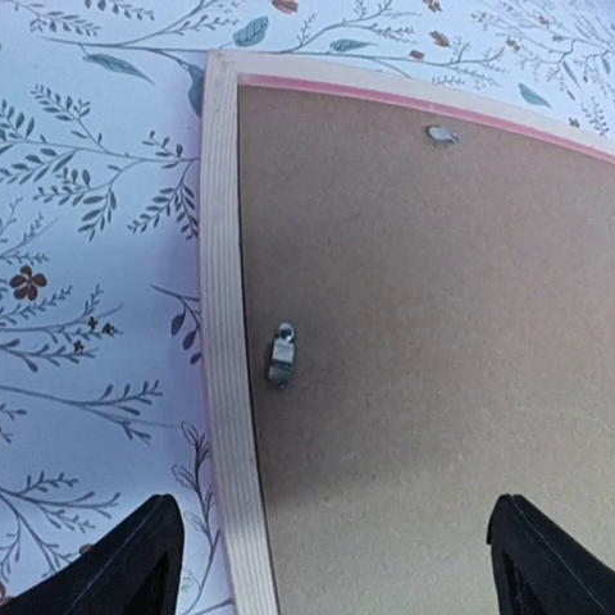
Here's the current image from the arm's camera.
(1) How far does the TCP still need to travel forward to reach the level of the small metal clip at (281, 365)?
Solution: That'd be 0.071 metres.
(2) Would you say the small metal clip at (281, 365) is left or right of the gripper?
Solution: Left for the small metal clip at (281, 365).
